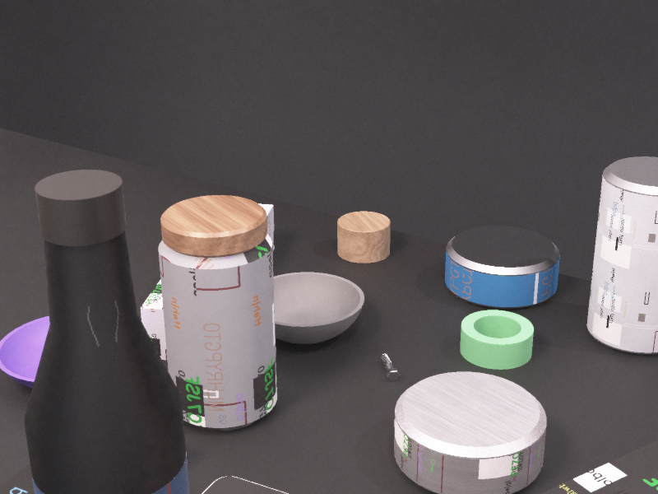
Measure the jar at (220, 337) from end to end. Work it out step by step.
Physical size ≈ 14.0 cm
Edge pixels: (211, 195), (227, 430)
Size in the image = √((227 − 211)² + (430 − 195)²) = 236 px
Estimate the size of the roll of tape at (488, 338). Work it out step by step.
Physical size ≈ 4.7 cm
Edge pixels: (461, 337), (532, 342)
Size in the image = √((532 − 461)² + (342 − 337)²) = 71 px
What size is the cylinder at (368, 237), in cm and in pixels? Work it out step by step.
Physical size ≈ 4.2 cm
Edge pixels: (337, 237), (389, 237)
Size in the image = 389 − 337 = 52 px
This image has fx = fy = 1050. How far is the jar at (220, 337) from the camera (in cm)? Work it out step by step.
Depth = focal length × physical size / size in the image = 1050 × 14.0 / 236 = 62.3 cm
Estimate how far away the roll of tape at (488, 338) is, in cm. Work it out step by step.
Depth = focal length × physical size / size in the image = 1050 × 4.7 / 71 = 69.5 cm
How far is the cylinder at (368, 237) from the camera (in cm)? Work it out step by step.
Depth = focal length × physical size / size in the image = 1050 × 4.2 / 52 = 84.8 cm
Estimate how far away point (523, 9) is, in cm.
109.1
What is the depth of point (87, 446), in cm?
38.0
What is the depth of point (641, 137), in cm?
106.4
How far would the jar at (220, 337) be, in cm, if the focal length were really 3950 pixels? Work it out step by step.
Depth = focal length × physical size / size in the image = 3950 × 14.0 / 236 = 234.3 cm
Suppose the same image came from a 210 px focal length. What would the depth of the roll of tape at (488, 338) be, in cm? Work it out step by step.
Depth = focal length × physical size / size in the image = 210 × 4.7 / 71 = 13.9 cm
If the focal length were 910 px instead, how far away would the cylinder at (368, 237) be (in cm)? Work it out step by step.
Depth = focal length × physical size / size in the image = 910 × 4.2 / 52 = 73.5 cm
